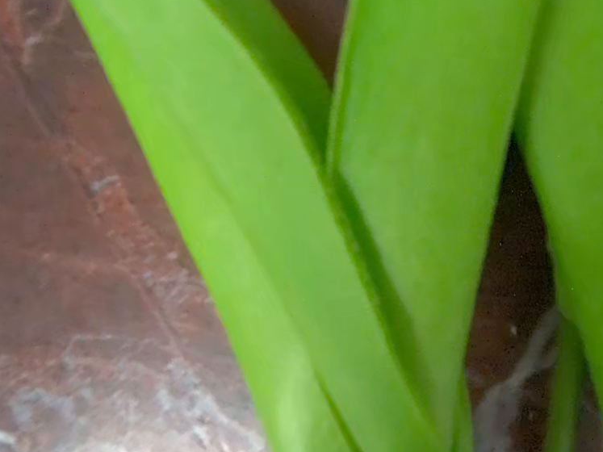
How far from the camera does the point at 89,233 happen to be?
11.0 cm

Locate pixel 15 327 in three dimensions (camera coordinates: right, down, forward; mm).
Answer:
(-52, 18, 119)

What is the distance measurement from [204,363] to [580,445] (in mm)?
71

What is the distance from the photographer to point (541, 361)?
0.09 meters

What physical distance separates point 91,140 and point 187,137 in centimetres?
4.4

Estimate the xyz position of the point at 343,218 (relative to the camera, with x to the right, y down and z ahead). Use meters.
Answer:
(0.005, -0.001, 0.064)

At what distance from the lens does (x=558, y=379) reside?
8.9 centimetres

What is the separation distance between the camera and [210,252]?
82mm

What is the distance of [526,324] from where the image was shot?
90 mm

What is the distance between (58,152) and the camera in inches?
4.26

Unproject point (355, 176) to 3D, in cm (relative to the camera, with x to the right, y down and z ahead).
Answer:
(0.7, -0.5, 6.2)

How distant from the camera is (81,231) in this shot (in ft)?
0.36

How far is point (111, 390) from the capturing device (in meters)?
0.12

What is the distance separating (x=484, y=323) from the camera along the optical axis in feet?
0.30
